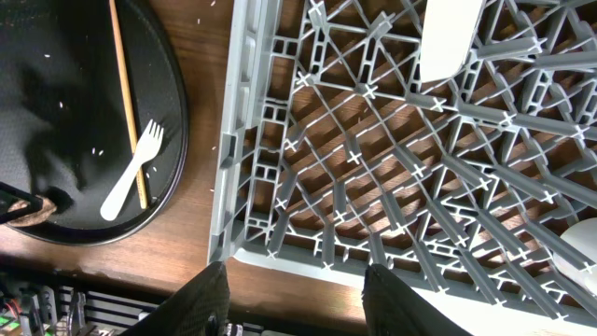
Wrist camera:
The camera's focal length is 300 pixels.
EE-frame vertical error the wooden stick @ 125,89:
up 0.01 m
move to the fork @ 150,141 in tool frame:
left 0.17 m / down 0.05 m / forward 0.27 m
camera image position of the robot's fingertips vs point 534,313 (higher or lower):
higher
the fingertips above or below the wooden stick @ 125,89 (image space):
below
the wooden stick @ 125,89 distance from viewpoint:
0.35 m
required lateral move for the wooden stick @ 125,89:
left
